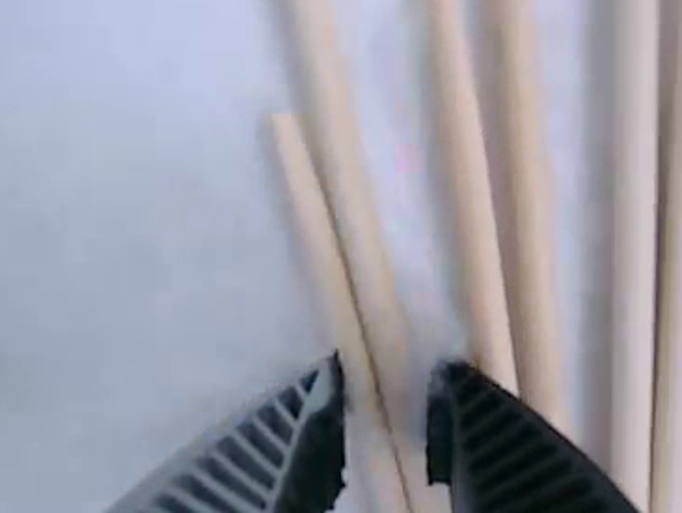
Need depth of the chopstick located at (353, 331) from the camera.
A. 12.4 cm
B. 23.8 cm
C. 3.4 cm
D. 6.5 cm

A. 12.4 cm

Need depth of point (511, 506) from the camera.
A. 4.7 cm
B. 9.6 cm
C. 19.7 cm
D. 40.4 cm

B. 9.6 cm

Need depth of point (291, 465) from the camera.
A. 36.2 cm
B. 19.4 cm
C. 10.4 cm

C. 10.4 cm

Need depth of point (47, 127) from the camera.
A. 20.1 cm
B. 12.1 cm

B. 12.1 cm

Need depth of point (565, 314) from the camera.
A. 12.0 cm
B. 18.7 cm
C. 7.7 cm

A. 12.0 cm

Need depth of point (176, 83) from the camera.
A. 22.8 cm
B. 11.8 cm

B. 11.8 cm

